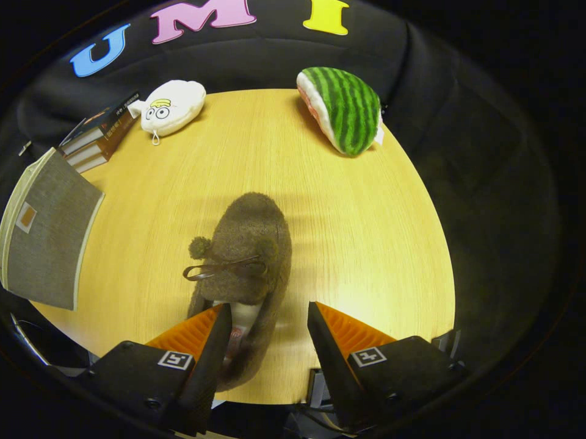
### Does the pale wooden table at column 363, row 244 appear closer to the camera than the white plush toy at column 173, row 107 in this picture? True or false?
True

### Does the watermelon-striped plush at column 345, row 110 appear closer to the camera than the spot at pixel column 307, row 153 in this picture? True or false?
True

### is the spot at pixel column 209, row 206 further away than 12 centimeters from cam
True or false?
True

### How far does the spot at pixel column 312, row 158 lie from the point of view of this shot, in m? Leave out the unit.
0.326

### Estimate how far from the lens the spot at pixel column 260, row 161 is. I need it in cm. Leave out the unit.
31.4

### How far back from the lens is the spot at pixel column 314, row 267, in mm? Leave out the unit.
231

